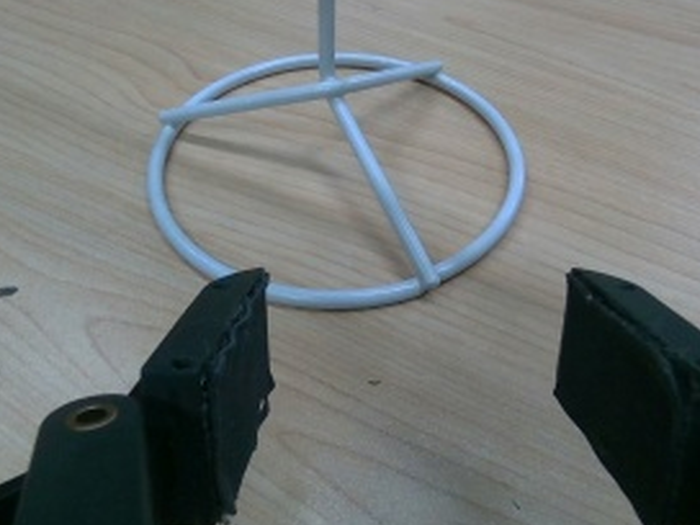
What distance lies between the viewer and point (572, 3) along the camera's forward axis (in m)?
0.293

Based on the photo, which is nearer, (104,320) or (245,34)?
(104,320)

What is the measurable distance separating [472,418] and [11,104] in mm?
219

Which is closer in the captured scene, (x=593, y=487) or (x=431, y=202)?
(x=593, y=487)

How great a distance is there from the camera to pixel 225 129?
0.222 meters

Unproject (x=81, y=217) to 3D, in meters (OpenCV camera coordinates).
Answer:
(-0.091, -0.015, 0.192)

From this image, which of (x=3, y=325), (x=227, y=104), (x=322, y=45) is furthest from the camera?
(x=227, y=104)

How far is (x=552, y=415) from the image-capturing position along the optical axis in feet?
0.476

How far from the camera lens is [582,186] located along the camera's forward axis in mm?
202

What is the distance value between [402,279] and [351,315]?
21 mm

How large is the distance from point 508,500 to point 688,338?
74mm

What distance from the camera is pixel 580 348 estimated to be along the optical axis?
93mm

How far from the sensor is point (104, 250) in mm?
182

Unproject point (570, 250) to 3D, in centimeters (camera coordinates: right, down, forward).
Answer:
(7.3, -0.4, 18.2)

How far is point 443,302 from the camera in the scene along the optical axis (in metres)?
0.169

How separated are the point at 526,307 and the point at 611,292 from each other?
0.263 ft

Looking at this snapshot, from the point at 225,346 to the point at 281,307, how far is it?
9.2 centimetres

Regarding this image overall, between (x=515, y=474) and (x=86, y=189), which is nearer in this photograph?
(x=515, y=474)

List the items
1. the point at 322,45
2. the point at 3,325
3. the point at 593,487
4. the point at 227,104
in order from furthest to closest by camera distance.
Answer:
1. the point at 227,104
2. the point at 322,45
3. the point at 3,325
4. the point at 593,487

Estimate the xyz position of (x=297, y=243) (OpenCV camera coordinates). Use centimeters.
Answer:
(-1.7, -0.6, 18.4)

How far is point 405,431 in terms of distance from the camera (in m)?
0.143

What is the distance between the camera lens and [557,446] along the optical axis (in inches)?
5.50
